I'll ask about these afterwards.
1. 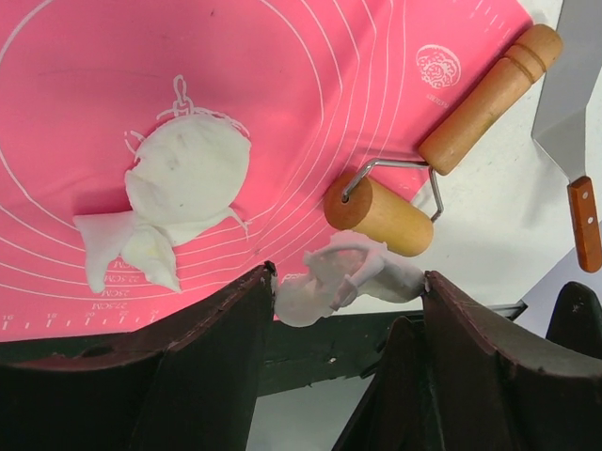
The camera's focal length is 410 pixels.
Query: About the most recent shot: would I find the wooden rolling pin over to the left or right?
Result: Right
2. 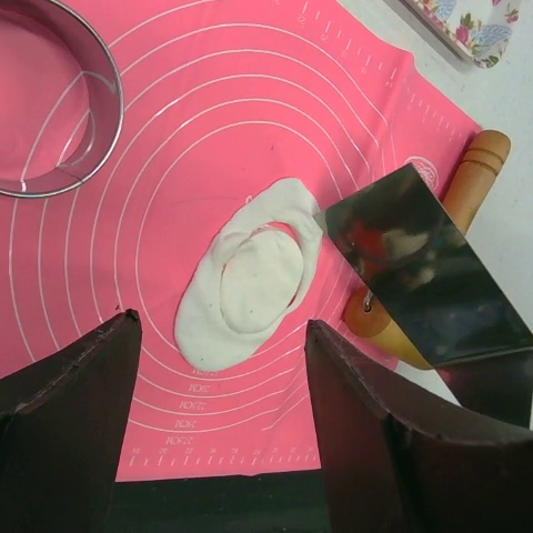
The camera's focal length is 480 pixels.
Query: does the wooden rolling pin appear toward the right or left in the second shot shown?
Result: Right
